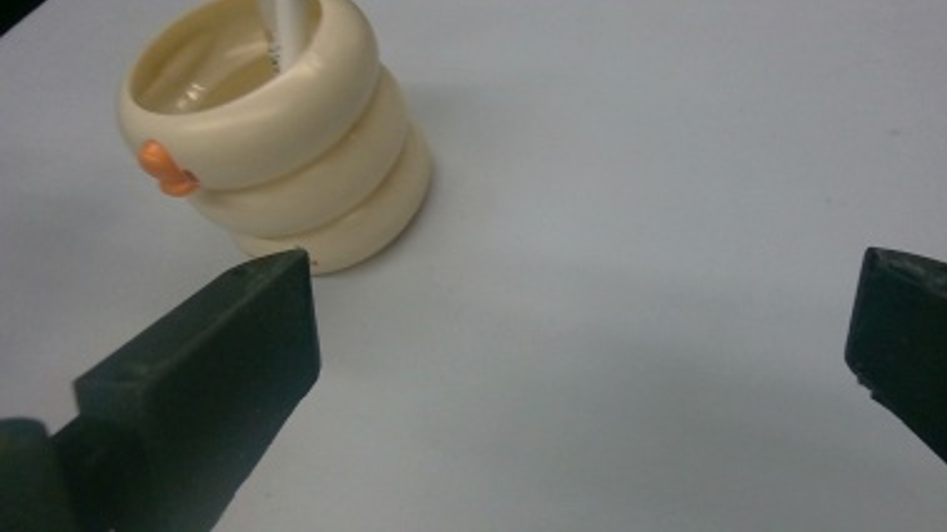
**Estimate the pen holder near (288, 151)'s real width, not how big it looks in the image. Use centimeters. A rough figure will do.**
Roughly 10 cm

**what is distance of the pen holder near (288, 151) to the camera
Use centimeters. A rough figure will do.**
Roughly 19 cm

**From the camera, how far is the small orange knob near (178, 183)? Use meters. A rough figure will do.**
Roughly 0.19 m

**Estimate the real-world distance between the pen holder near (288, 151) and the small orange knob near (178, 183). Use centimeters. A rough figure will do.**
Roughly 4 cm

